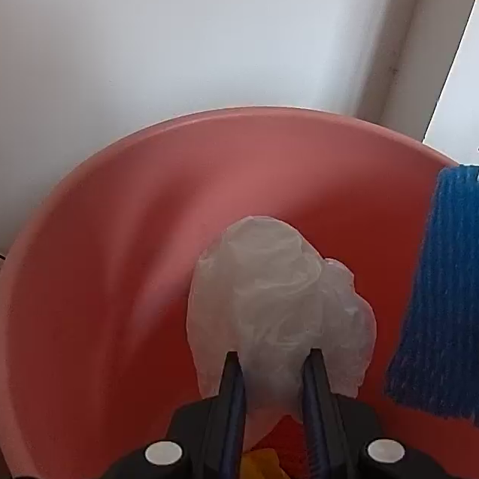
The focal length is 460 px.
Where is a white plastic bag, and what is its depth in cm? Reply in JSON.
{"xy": [268, 301], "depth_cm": 11.6}
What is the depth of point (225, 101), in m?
0.565
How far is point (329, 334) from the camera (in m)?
0.125
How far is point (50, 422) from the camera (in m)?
0.124
